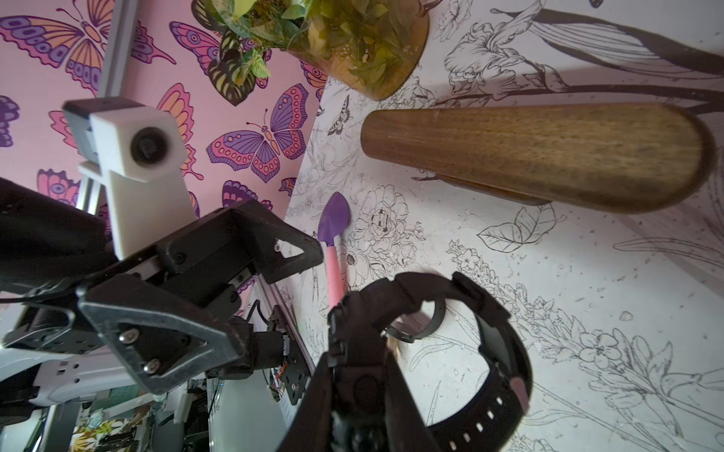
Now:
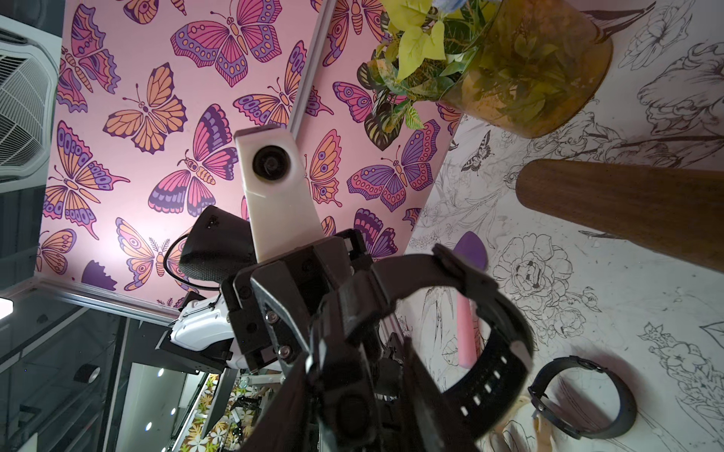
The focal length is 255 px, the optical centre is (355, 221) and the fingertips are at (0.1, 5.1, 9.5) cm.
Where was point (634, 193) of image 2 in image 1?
[432, 131]
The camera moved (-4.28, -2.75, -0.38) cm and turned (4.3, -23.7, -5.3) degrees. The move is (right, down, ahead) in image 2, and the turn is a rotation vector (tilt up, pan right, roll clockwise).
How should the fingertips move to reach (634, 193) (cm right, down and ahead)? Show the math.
In image 1: (432, 131)
Lens distortion: small
Without the rotation = (432, 131) rotated by (-4.3, 23.7, 5.3) degrees = (579, 147)
Parallax in x = 579 - 634 = -55 px
Pixels from centre = 579 - 355 = 224 px
Depth = (focal length * move right - pixels from centre * move ahead) / parallax = (255 * (-4.28) - 224 * (-0.38)) / (-55) = (-1091.4 - (-85.12)) / (-55) = -1006.28 / (-55) = 18.3 cm
Right of the camera = (x - centre x) * depth / focal length = (634 - 355) * 18.3 / 255 = 20.0 cm
Down from the camera = (y - centre y) * depth / focal length = (193 - 221) * 18.3 / 255 = -2.0 cm
Offset = (right, down, depth) - fingertips = (20.0, -2.0, 18.3) - (0.1, 5.1, 9.5) = (19.9, -7.1, 8.8) cm
Between the fingers? no
